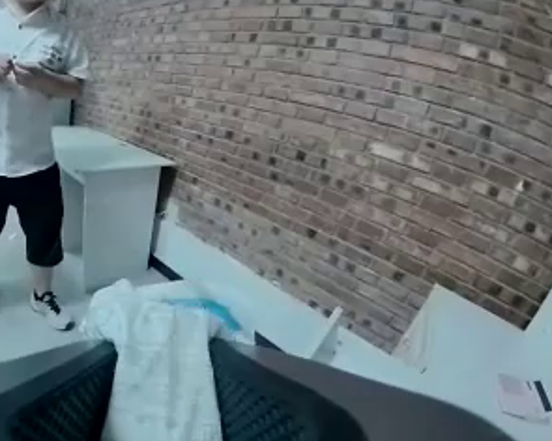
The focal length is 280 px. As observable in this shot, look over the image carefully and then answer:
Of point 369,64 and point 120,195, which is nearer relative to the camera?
point 369,64

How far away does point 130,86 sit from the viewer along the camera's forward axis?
1651 millimetres

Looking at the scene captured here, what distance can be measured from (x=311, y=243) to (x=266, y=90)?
72.4 centimetres

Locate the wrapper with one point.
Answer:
(165, 395)

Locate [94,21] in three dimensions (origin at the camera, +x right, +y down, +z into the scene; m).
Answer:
(-1.374, -1.714, 1.698)

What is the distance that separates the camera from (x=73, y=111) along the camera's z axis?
2047 millimetres

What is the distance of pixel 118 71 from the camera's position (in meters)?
1.68

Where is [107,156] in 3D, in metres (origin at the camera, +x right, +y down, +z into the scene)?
(-0.915, -0.369, 1.348)

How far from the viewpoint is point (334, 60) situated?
110.6 centimetres

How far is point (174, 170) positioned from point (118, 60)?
3.311ft

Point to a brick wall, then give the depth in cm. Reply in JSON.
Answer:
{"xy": [395, 55], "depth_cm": 100.8}

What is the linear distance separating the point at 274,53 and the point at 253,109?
27.4 centimetres

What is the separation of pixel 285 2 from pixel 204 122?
713 mm

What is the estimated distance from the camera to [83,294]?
130.8cm

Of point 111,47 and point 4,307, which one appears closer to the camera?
point 4,307

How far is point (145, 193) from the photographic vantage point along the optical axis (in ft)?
4.81

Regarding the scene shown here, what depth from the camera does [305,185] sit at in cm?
128.2

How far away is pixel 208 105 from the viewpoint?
4.635 feet

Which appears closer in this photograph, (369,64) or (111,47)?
(369,64)
